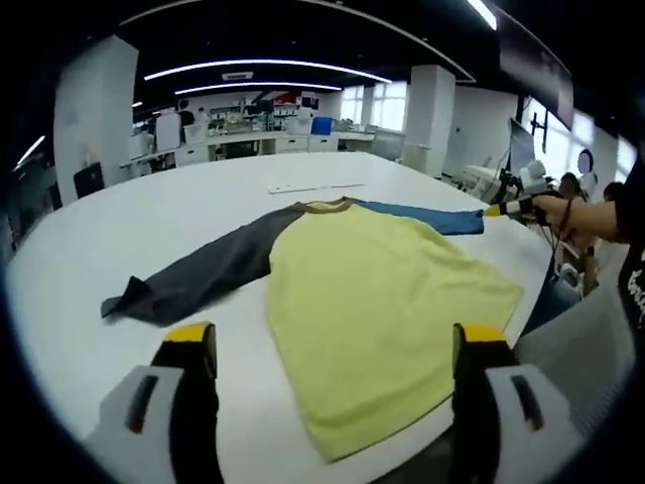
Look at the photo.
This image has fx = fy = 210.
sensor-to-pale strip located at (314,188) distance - 2.0 feet.
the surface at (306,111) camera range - 7.8 feet.
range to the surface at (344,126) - 16.0 feet.
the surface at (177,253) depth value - 0.9 feet.
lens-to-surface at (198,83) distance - 13.4 feet.
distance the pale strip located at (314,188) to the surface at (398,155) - 7.9 feet.
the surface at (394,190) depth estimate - 2.1 feet.
